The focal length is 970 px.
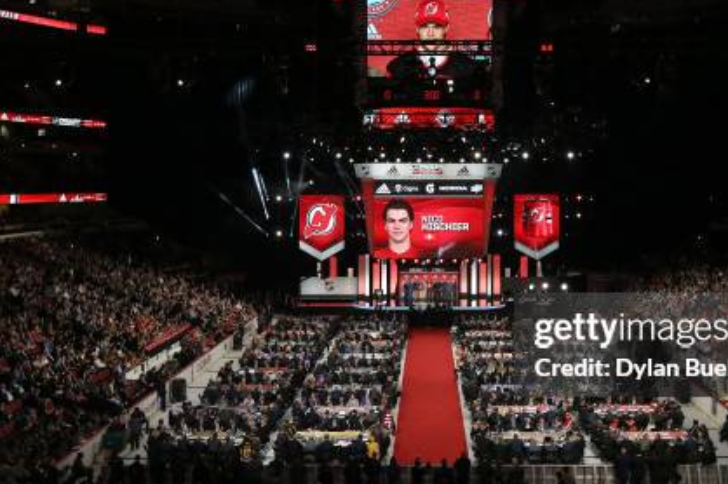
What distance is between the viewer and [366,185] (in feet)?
120

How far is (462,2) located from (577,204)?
70.8 ft

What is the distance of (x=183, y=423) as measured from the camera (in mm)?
20331

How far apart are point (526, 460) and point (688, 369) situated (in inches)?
177

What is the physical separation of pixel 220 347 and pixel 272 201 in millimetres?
14201

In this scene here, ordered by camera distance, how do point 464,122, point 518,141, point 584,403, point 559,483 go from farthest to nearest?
point 518,141 → point 464,122 → point 584,403 → point 559,483

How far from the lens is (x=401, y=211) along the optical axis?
3656cm

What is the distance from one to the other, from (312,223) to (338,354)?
11.4 meters

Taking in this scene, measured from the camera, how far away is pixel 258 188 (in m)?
43.5

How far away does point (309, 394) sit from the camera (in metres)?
21.6

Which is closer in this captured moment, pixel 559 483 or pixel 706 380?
pixel 559 483

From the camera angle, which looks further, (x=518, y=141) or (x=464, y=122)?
(x=518, y=141)

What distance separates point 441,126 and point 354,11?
5175 millimetres

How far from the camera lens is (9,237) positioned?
3289 centimetres

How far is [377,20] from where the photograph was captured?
22812 mm

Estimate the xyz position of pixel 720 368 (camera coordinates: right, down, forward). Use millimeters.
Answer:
(7577, 2690, 20391)

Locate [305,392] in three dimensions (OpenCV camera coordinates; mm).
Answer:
(-1280, 3326, 21677)

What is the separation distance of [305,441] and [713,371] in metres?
8.58

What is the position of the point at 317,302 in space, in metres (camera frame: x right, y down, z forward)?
(-1.95, 2.56, 41.72)

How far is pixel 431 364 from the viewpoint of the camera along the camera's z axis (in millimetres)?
29777

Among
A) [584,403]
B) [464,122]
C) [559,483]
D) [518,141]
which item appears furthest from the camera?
[518,141]

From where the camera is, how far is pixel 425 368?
29163mm

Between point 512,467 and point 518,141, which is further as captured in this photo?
point 518,141
